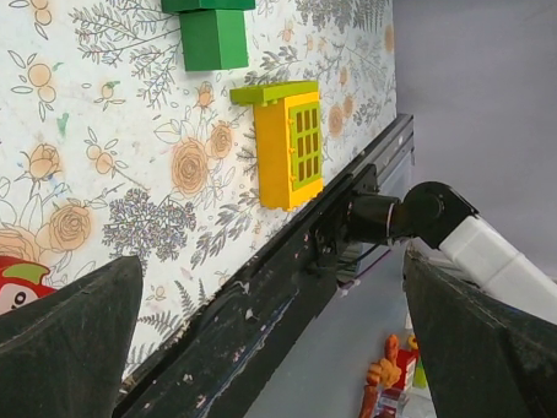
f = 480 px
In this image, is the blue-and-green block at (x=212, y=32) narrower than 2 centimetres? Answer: No.
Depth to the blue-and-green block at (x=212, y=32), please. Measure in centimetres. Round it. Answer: 31 centimetres.
